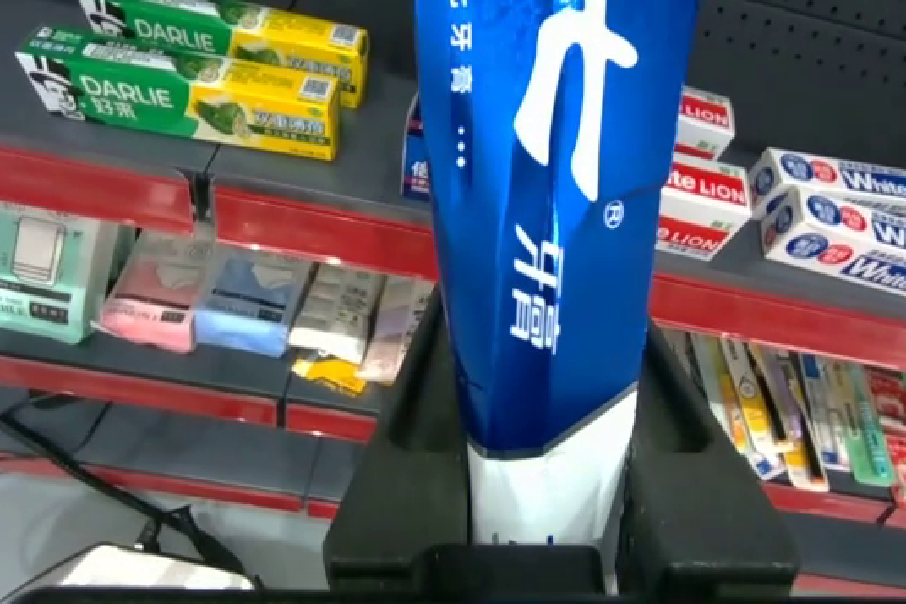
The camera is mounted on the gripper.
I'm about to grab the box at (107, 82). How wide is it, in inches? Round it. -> 2 inches
